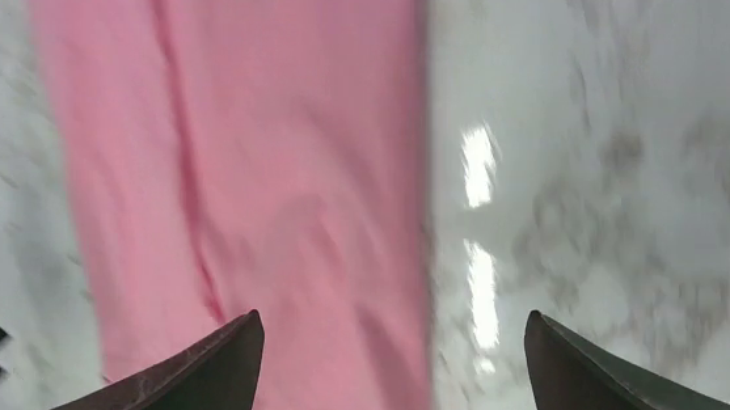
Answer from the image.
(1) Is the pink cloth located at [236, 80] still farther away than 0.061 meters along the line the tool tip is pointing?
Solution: yes
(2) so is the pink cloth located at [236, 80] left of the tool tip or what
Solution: yes
